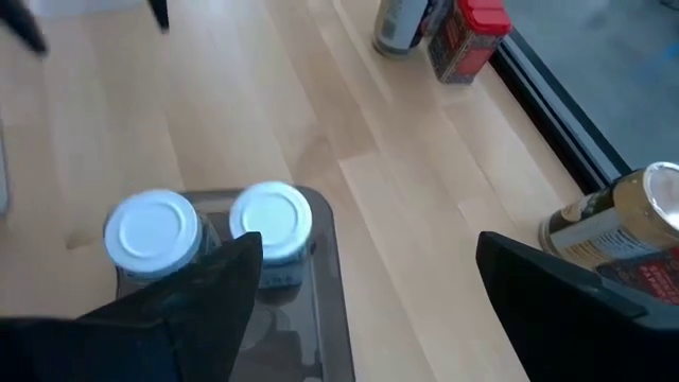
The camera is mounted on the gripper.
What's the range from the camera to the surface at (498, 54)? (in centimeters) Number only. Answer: 42.5
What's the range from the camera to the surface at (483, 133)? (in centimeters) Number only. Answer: 38.6
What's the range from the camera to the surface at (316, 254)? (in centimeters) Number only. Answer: 21.5
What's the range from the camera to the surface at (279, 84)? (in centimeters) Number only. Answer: 37.1
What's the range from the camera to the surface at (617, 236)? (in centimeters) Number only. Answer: 26.3
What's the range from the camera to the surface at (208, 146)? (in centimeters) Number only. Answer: 32.8
